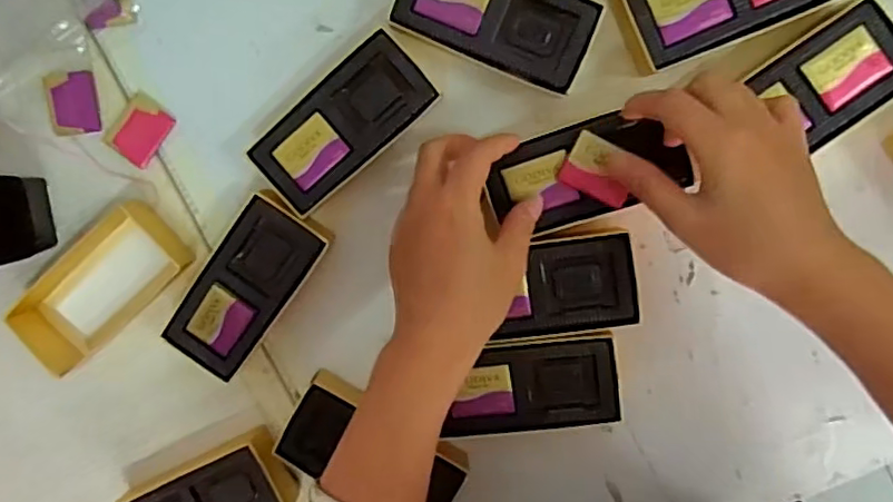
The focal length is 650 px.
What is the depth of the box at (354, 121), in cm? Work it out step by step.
Edge pixels: (272, 186), (412, 59)
Actual size ≈ 11.6 cm
Size in pixels = √((412 − 272)² + (186 − 59)²) = 189 px
Distance from the camera = focal length × actual size ÷ size in pixels = 650 × 11.6 ÷ 189 = 39.9 cm
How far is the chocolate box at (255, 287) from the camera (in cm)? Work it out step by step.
Edge pixels: (295, 215), (193, 361)
Actual size ≈ 11.4 cm
Size in pixels = √((295 − 193)² + (361 − 215)²) = 178 px
Distance from the camera = focal length × actual size ÷ size in pixels = 650 × 11.4 ÷ 178 = 41.6 cm
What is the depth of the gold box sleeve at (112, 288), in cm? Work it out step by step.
Edge pixels: (29, 352), (164, 221)
Actual size ≈ 12.5 cm
Size in pixels = √((164 − 29)² + (352 − 221)²) = 188 px
Distance from the camera = focal length × actual size ÷ size in pixels = 650 × 12.5 ÷ 188 = 43.2 cm
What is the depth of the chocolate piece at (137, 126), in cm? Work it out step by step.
Edge pixels: (160, 105), (122, 157)
Actual size ≈ 4.2 cm
Size in pixels = √((160 − 122)² + (157 − 105)²) = 64 px
Distance from the camera = focal length × actual size ÷ size in pixels = 650 × 4.2 ÷ 64 = 42.7 cm
